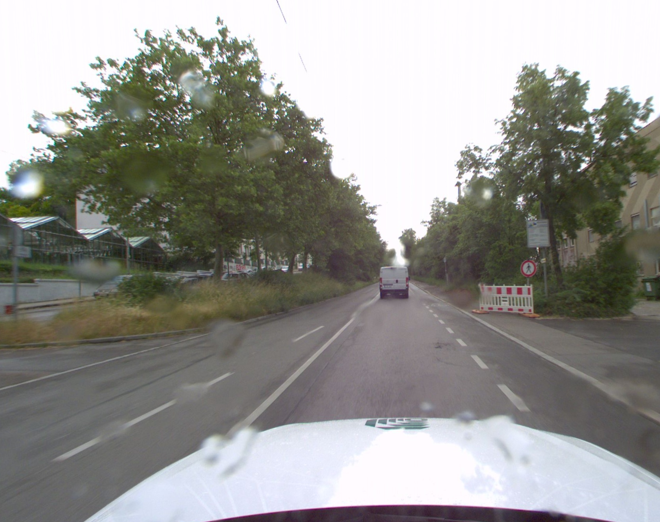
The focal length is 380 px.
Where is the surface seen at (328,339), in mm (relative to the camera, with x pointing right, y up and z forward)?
(25, -1891, 9297)

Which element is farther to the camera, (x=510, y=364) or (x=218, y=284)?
(x=218, y=284)

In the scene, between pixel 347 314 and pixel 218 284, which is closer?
pixel 347 314

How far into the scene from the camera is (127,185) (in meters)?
18.6

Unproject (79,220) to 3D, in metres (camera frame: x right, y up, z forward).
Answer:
(-35.79, 5.65, 62.76)

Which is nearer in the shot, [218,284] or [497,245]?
[218,284]

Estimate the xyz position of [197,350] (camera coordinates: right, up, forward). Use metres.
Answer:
(-2.97, -2.06, 9.41)

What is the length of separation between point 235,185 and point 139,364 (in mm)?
8912

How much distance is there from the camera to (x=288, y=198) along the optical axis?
1778 cm

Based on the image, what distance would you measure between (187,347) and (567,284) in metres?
12.4

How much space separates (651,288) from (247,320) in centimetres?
2176

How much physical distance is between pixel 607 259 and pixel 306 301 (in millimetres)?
15690

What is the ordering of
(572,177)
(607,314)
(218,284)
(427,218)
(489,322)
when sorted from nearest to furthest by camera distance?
(489,322) → (607,314) → (572,177) → (218,284) → (427,218)

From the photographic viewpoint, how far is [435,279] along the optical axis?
47.1m

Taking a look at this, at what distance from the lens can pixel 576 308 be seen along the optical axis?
11.6 m

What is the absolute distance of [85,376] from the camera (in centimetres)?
740

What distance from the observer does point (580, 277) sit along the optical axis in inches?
523

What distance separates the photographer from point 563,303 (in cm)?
1189

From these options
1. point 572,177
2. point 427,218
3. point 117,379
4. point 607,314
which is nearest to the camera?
point 117,379

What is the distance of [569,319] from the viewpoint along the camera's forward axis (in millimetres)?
10986

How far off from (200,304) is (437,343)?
34.9 feet

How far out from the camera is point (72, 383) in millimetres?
6996

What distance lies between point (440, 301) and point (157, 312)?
14109mm
